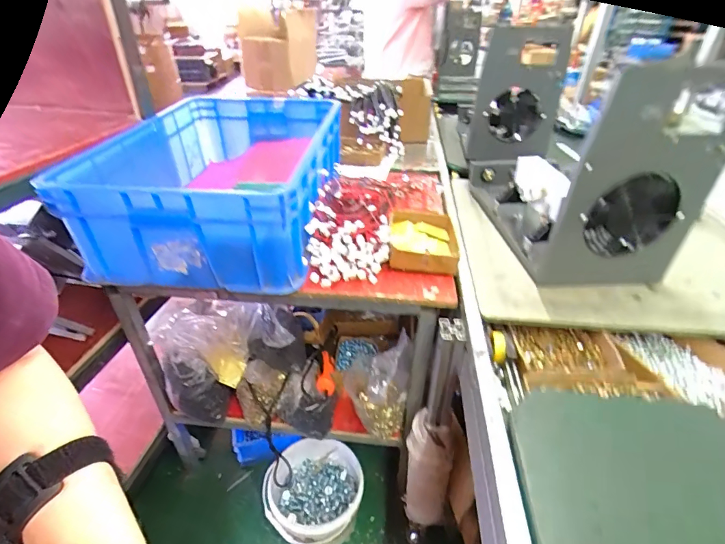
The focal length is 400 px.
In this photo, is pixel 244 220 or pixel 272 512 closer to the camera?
pixel 244 220

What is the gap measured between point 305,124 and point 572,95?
1403 millimetres

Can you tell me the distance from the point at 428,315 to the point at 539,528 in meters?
0.384

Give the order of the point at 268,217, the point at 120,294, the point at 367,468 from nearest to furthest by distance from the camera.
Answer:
the point at 268,217
the point at 120,294
the point at 367,468

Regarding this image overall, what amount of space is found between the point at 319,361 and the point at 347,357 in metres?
0.074

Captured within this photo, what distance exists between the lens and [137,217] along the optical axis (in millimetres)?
638

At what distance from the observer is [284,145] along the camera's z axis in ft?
3.613

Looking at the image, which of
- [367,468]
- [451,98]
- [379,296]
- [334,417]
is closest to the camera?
[379,296]

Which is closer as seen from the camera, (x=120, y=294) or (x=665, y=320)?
(x=665, y=320)

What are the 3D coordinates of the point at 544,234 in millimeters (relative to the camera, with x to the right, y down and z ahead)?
(342, -71, 750)

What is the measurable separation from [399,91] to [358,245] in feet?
2.185

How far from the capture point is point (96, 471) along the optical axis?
26.1 cm

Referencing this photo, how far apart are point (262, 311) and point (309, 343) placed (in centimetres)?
22.7

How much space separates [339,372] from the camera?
1.009m

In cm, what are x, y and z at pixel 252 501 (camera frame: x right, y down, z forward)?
(-32.1, 67.1, 117.0)

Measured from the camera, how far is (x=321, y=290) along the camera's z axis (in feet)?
2.387

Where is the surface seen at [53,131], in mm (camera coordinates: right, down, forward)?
(-729, -332, 944)

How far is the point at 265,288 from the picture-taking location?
702mm

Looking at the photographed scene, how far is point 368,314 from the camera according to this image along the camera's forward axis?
3.761 ft

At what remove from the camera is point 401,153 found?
4.081ft

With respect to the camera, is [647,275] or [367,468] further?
[367,468]

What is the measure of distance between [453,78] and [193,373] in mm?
2127

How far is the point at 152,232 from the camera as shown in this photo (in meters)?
0.656
